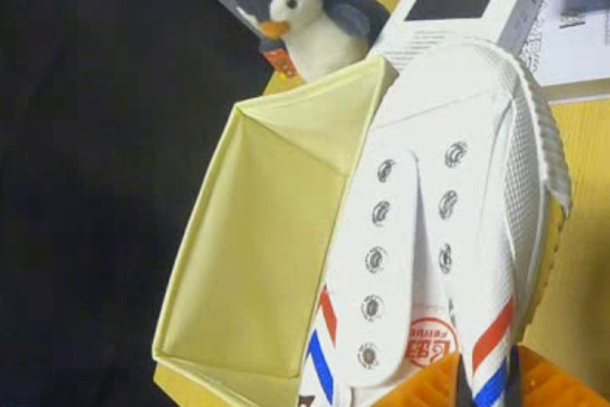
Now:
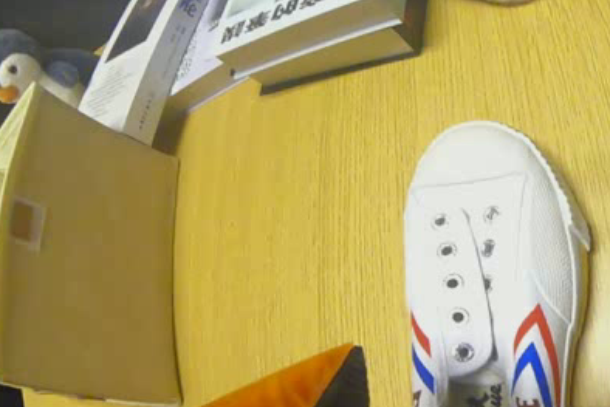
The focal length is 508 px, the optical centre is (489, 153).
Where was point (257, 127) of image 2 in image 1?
out of view
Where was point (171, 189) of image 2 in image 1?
hidden
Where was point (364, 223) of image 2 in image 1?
out of view
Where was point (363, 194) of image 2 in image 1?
out of view
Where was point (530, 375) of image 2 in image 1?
out of view
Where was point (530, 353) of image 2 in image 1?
out of view
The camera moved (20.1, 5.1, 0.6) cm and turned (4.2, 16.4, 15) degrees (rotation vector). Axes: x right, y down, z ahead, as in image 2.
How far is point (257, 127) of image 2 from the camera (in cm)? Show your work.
In image 1: out of view, so can't triangulate
Depth by eye ≈ 40.7 cm
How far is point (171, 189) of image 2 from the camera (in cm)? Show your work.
In image 1: hidden, so can't triangulate
Depth by eye ≈ 41.7 cm
